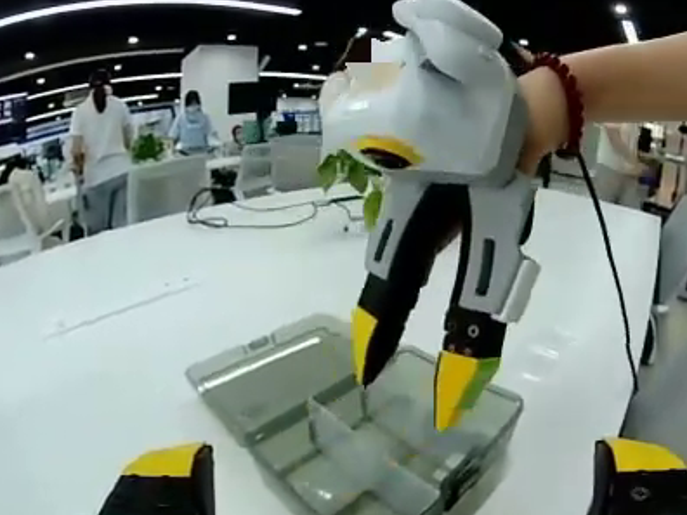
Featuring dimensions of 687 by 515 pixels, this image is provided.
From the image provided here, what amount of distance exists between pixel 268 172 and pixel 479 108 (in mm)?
2864

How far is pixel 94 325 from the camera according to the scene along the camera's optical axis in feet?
1.40

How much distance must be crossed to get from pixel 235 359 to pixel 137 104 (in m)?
6.66

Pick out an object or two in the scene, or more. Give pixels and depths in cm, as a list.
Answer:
- box (358, 481): 21.8 cm

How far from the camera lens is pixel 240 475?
0.734ft

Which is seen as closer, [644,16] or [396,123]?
[396,123]

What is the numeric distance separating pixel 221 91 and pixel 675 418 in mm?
5843

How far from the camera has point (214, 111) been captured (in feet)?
16.13

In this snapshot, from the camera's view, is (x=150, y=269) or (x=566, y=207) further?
(x=566, y=207)

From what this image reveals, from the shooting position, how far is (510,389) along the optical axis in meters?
0.30

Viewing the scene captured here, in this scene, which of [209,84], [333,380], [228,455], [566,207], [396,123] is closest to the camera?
[396,123]

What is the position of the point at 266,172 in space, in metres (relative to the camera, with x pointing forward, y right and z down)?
(2.840, -0.627, -0.679)

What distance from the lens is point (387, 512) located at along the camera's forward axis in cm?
19.2

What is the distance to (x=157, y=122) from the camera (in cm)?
507.4

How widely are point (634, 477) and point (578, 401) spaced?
268 millimetres

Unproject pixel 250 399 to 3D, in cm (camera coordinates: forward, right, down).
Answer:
(26.8, -7.6, 11.0)

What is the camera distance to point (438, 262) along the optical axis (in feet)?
2.04

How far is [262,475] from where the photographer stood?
225mm
